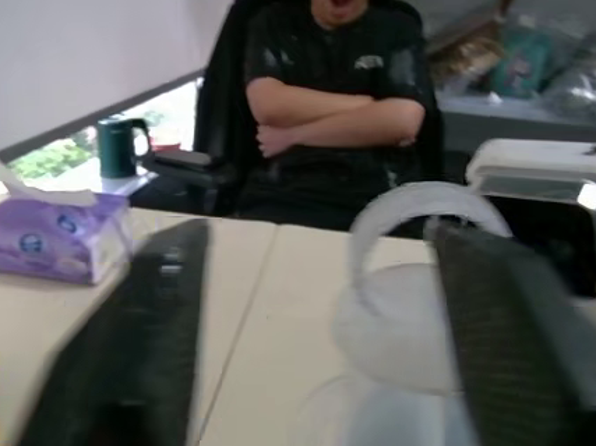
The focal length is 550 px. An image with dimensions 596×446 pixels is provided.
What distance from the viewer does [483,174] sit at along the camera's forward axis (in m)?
0.18

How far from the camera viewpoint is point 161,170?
1.13 metres

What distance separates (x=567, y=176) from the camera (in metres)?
0.17

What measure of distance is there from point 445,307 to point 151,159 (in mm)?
1101

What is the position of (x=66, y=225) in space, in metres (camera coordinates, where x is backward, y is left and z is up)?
(-0.513, 0.220, -0.002)

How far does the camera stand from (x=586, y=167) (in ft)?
0.53

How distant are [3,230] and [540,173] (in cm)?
49.1

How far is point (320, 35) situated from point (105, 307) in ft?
3.67

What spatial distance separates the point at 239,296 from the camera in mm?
540

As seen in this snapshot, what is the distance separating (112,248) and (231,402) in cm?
22.1

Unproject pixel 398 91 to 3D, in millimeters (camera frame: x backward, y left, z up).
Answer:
(-1112, -198, 264)

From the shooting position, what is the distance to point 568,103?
4.740ft

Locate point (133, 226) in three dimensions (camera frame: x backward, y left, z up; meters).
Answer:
(-0.650, 0.197, -0.004)

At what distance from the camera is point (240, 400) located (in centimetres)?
41.3

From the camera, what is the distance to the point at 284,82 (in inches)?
44.52

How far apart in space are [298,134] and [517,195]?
0.97 m

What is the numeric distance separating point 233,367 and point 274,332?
57 millimetres

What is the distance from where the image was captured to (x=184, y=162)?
1115 millimetres
